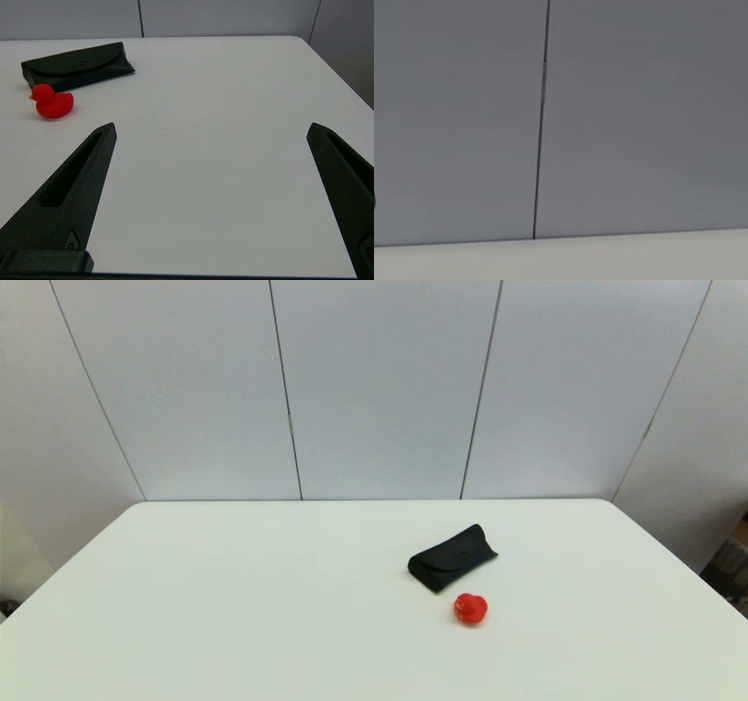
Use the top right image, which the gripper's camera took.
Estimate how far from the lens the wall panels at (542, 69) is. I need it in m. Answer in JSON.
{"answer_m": 0.625}

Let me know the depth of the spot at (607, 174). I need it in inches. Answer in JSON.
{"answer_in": 27.2}

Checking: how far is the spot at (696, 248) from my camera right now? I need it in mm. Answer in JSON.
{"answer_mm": 698}

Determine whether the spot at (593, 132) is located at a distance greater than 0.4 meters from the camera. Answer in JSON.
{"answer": true}

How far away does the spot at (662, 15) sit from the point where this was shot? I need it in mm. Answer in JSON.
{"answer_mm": 637}

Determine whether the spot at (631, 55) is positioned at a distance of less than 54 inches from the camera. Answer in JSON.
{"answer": true}

